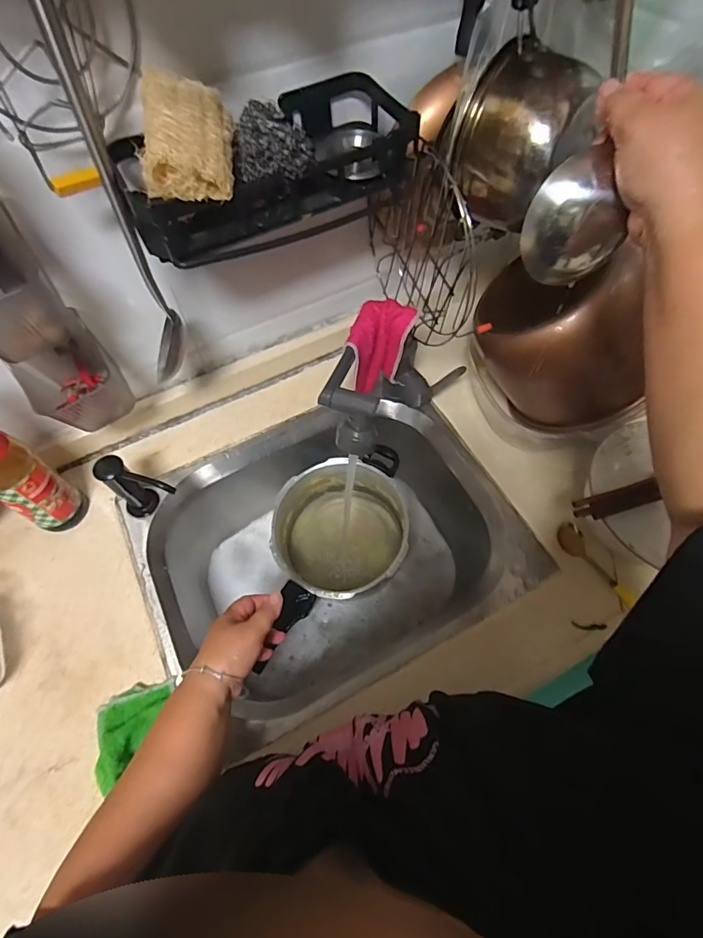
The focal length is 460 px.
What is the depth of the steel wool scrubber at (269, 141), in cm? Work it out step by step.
Opposite edges: (256, 99), (256, 182)
True span ~ 7.3 cm
Span in the image = 182 - 99 = 83 px
Depth = focal length * true span / span in the image = 460 * 7.3 / 83 = 40.5 cm
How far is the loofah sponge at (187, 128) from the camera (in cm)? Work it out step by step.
Opposite edges: (185, 77), (185, 201)
True span ~ 10.8 cm
Span in the image = 201 - 77 = 124 px
Depth = focal length * true span / span in the image = 460 * 10.8 / 124 = 40.1 cm
